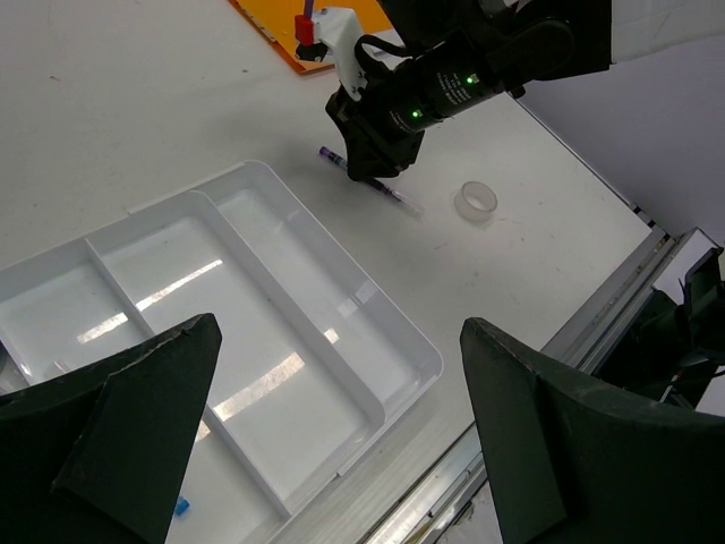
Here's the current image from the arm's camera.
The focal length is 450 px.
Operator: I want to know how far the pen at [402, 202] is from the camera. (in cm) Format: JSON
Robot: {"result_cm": 52.4}
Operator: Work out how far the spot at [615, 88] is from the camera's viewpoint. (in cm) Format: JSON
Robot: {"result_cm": 66.9}
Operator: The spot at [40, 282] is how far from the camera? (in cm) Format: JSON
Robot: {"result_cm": 34.5}
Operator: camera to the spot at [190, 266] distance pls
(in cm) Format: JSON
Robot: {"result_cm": 39.6}
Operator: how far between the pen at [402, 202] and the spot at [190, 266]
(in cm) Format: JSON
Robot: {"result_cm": 25.2}
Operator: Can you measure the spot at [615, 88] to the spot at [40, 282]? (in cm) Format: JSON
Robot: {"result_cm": 77.7}
